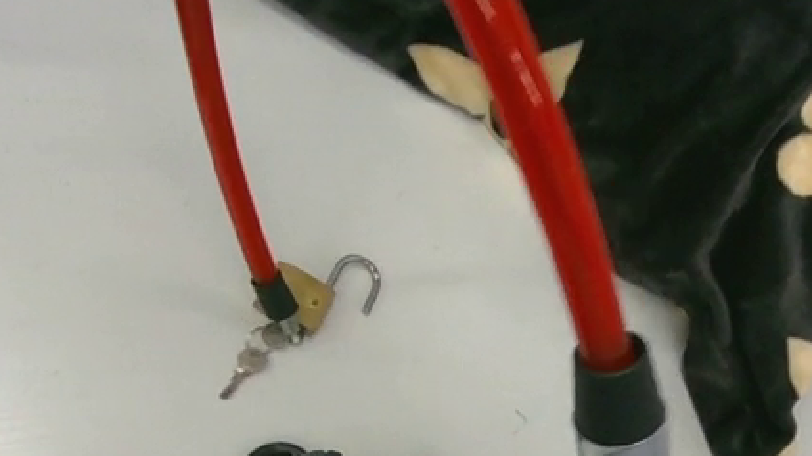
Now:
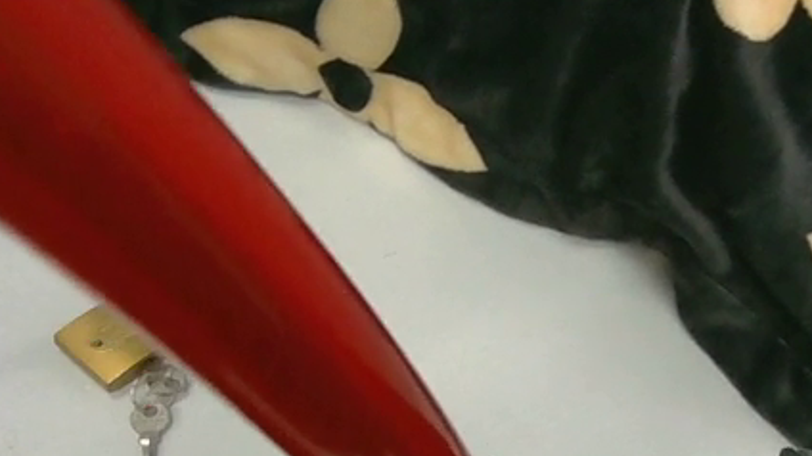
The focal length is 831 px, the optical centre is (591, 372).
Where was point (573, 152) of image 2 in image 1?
[647, 223]
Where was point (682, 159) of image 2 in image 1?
[719, 256]
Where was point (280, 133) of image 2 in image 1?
[441, 132]
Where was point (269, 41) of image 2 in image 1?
[464, 72]
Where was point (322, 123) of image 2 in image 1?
[475, 137]
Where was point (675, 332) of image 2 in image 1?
[674, 373]
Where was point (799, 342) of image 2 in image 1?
[758, 411]
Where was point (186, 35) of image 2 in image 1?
[410, 48]
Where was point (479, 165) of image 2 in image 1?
hidden
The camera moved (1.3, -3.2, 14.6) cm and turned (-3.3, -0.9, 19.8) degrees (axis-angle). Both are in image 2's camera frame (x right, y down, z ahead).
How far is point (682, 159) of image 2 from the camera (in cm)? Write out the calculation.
Match in image 1: (719, 256)
Lens distortion: small
With the camera's turn undone = (719, 256) rotated by (3.3, 0.9, -19.8) degrees = (678, 168)
Disparity in y = 168 - 159 = 9 px, too small to triangulate
Depth by eye ≈ 41.1 cm
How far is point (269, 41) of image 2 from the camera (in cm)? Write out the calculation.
Match in image 1: (464, 72)
Lens distortion: small
With the camera's turn undone = (464, 72) rotated by (3.3, 0.9, -19.8) degrees = (371, 79)
Disparity in x = 371 - 269 = 102 px
Pixels from centre = 371 - 591 = -220 px
Depth = (focal length × move right - pixels from centre × move ahead) / disparity = (831 × 1.3 - (-220) × 14.6) / 102 = (1080.3 - (-3212)) / 102 = 4292.3 / 102 = 42.1 cm
